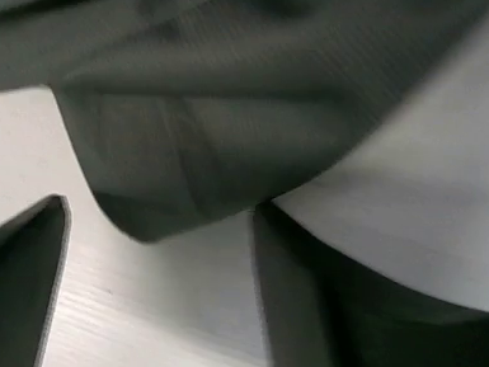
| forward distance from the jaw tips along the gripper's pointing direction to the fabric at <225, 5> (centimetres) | 2.1 |
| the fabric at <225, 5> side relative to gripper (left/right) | right |
